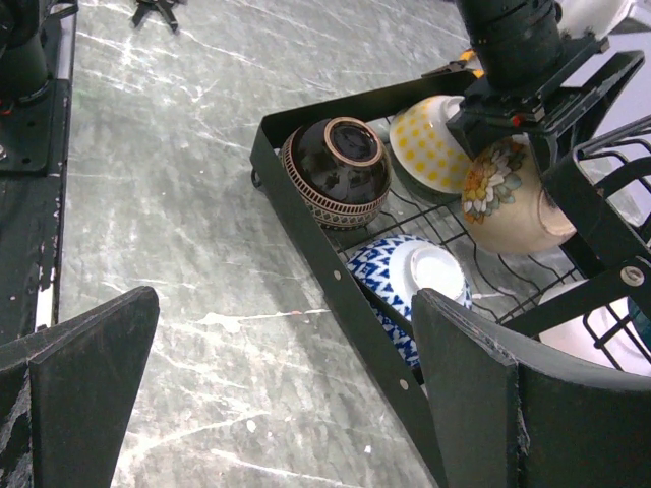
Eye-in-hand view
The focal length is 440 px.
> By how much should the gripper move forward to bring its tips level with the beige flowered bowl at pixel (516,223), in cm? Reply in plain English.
Along the tool axis, the beige flowered bowl at pixel (516,223) sits beyond the tool tip by 17.6 cm.
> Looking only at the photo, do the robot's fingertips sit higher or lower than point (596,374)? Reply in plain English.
The robot's fingertips are higher in the photo.
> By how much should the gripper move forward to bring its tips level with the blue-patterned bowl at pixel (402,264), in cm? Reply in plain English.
Along the tool axis, the blue-patterned bowl at pixel (402,264) sits beyond the tool tip by 13.0 cm.
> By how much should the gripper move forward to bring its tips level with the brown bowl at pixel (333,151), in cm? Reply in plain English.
Along the tool axis, the brown bowl at pixel (333,151) sits beyond the tool tip by 21.3 cm.
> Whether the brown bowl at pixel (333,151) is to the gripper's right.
Yes
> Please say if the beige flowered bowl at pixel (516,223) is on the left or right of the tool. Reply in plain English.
The side of the gripper that the beige flowered bowl at pixel (516,223) is on is the right.
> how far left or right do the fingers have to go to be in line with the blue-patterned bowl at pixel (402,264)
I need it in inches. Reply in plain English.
Measured left/right from the fingertips, the blue-patterned bowl at pixel (402,264) sits 3.4 in to the right.
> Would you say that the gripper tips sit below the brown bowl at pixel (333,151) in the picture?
Yes.
